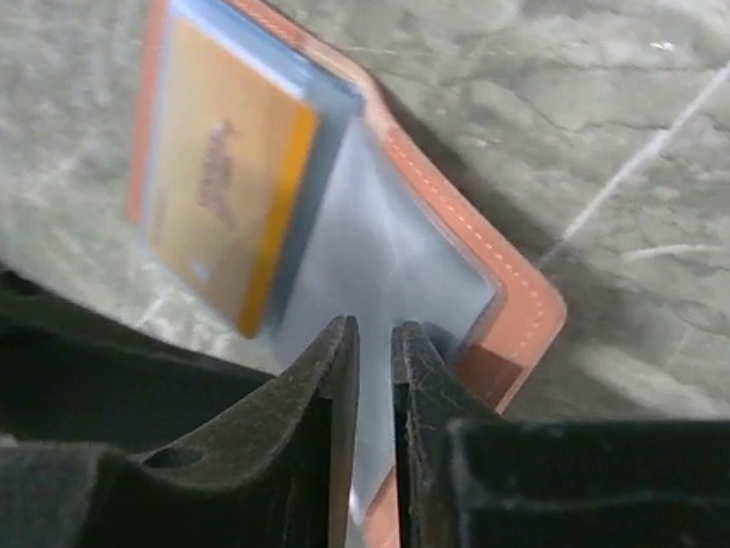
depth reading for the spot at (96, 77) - 24.5 centimetres
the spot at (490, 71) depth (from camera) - 14.5 centimetres
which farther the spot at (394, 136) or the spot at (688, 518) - the spot at (394, 136)
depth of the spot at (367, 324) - 18.6 centimetres
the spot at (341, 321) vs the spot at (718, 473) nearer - the spot at (718, 473)
